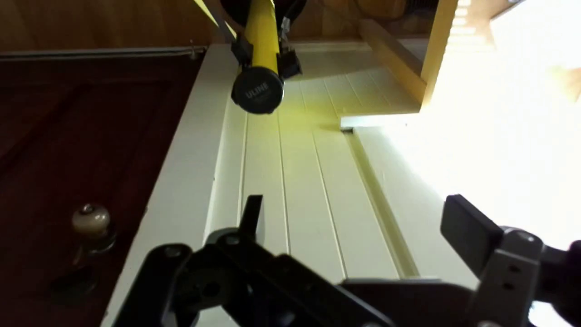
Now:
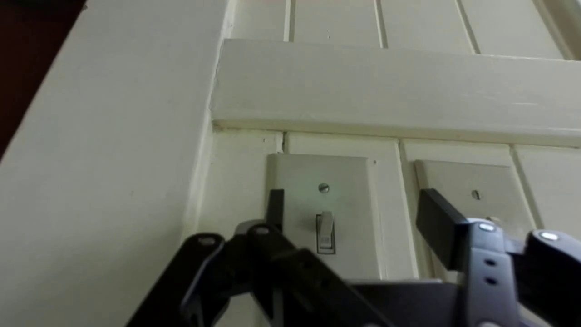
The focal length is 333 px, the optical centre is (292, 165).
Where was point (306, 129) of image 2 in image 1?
out of view
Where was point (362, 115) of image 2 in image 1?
out of view
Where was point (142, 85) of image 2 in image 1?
out of view
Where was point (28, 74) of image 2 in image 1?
out of view
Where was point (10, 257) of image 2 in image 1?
out of view
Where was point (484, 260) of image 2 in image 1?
on the gripper
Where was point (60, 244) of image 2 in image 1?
out of view
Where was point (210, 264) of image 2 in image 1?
on the gripper
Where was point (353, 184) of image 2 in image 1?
out of view
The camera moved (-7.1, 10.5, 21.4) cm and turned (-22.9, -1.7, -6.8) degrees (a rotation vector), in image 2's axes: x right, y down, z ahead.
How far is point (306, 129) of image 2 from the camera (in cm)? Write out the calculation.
In image 1: out of view, so can't triangulate
Depth ≈ 23.1 cm
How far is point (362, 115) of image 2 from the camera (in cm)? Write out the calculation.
In image 1: out of view, so can't triangulate
Depth ≈ 22.7 cm
